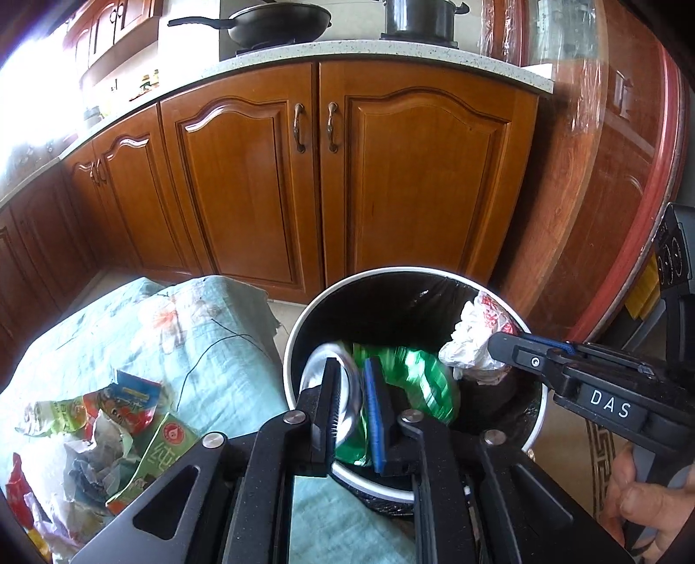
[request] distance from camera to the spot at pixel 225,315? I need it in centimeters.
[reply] 24.9 centimeters.
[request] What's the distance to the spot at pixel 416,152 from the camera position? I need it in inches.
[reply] 18.2 inches.
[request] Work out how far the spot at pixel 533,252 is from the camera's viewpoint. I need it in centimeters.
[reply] 59.6 centimeters.
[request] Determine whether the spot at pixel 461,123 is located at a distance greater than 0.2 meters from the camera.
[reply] Yes.
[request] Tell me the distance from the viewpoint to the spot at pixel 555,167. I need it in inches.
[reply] 17.9 inches.
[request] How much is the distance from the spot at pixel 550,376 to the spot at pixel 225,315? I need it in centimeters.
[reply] 27.4 centimeters.
